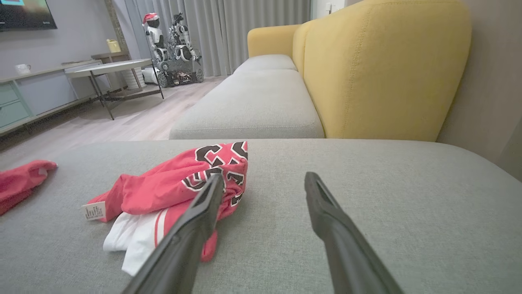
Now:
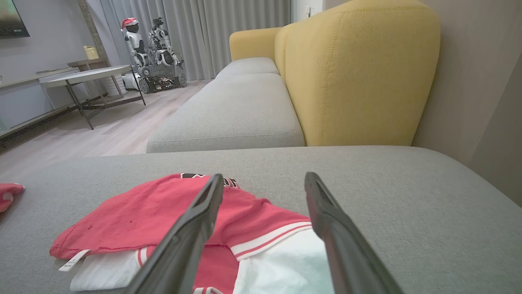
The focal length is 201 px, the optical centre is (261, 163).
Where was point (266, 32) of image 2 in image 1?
[284, 29]
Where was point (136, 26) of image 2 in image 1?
[157, 21]
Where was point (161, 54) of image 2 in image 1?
[180, 49]
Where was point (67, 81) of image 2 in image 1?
[91, 72]
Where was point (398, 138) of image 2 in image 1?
[422, 135]
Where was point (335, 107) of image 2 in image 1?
[360, 100]
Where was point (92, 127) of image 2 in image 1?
[113, 118]
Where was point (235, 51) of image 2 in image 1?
[253, 48]
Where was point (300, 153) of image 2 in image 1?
[323, 144]
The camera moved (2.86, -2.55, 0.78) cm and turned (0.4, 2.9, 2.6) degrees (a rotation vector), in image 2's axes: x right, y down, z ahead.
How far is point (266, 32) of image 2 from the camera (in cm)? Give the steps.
In image 1: (284, 29)
Lens distortion: small
With the camera's turn undone = (284, 29) rotated by (-0.4, -2.9, -2.6) degrees = (268, 31)
Parallax in x = 268 − 266 = 2 px, too small to triangulate
Depth by eye ≈ 251.4 cm
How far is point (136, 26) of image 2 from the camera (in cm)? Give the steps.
In image 1: (157, 21)
Lens distortion: small
With the camera's turn undone = (157, 21) rotated by (-0.4, -2.9, -2.6) degrees = (138, 24)
Parallax in x = 138 − 136 = 2 px, too small to triangulate
Depth by eye ≈ 298.4 cm
